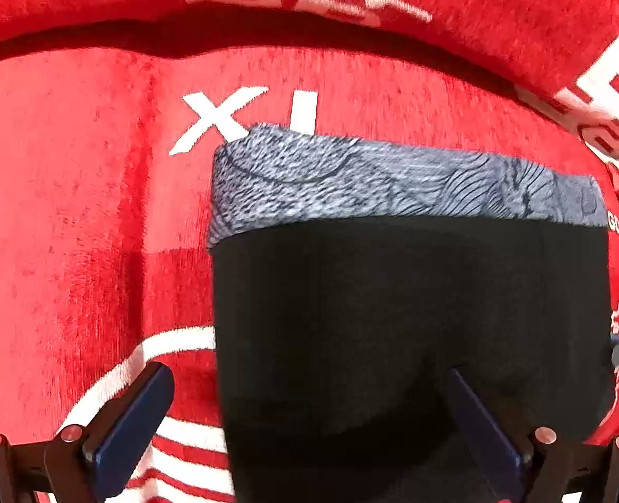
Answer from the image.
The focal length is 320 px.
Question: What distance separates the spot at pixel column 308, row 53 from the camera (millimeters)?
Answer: Close to 219 mm.

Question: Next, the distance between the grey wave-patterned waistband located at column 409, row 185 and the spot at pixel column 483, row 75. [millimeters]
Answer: Straight line: 262 mm.

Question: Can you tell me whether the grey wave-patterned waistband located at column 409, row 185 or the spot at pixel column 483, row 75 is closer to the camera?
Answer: That would be the grey wave-patterned waistband located at column 409, row 185.

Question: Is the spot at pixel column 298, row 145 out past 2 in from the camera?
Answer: Yes.

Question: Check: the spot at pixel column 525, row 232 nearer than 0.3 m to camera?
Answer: Yes.

